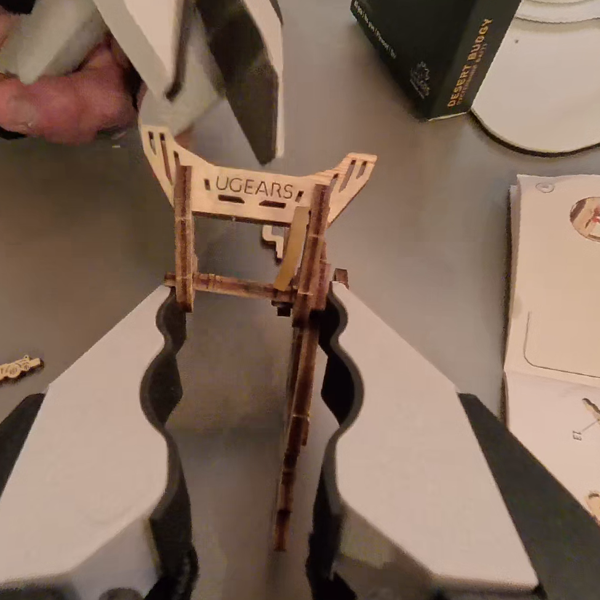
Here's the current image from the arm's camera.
Would you say the spot at pixel [343, 375] is behind the light wooden frame assembly at [258, 250], depth-wise, from the camera's view? Return a boolean.
False

Depth of the spot at pixel [178, 305] from the viewer? Tell me briefly.
I'd estimate 4.7 inches.

how far is the light wooden frame assembly at [258, 250] from the spot at pixel [163, 346] in real life
Tell me briefly.
Best guess: 4.5 inches.

Is it the spot at pixel [359, 116] or the spot at pixel [394, 551] that's closer to the camera? Tell me briefly.
Closer: the spot at pixel [394, 551]

Find the distance between the spot at pixel [163, 346] and the camera. Tell me briefly.
About 4.0 inches from the camera.

